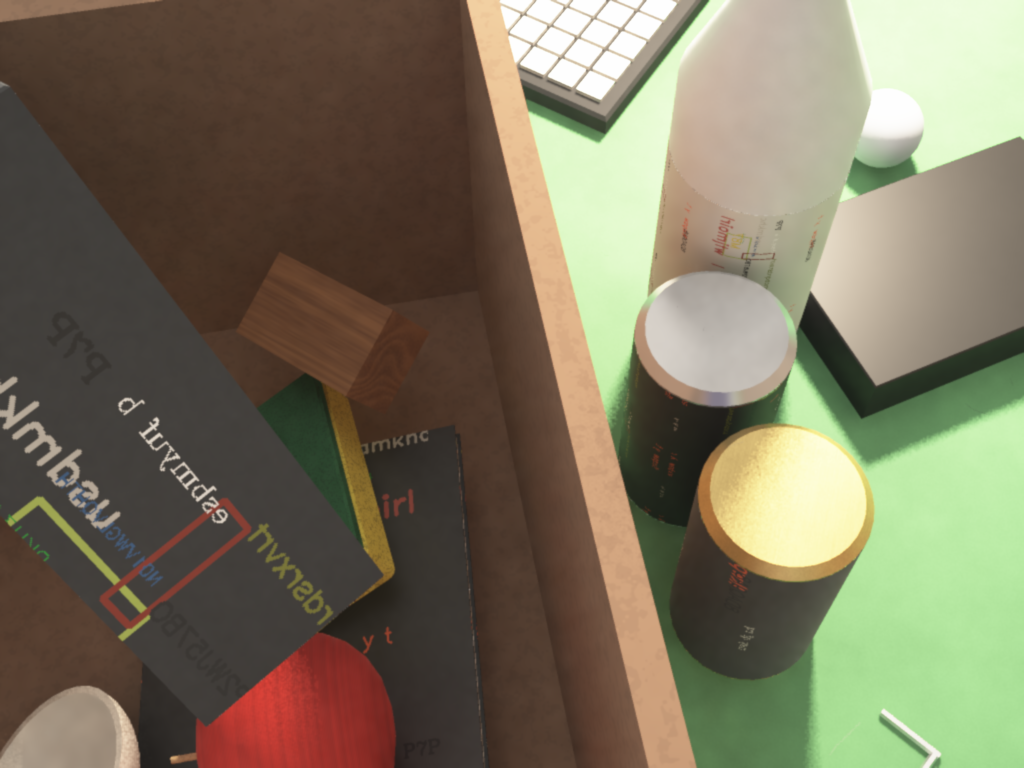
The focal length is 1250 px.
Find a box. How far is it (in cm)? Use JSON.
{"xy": [923, 280], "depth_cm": 63.0}
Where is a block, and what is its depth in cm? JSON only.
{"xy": [333, 333], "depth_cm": 53.4}
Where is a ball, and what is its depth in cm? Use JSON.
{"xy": [890, 129], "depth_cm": 67.5}
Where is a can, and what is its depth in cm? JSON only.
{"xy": [767, 548], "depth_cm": 45.7}
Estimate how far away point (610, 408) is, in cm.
62.9
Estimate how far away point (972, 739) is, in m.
0.54
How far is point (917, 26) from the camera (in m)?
0.77
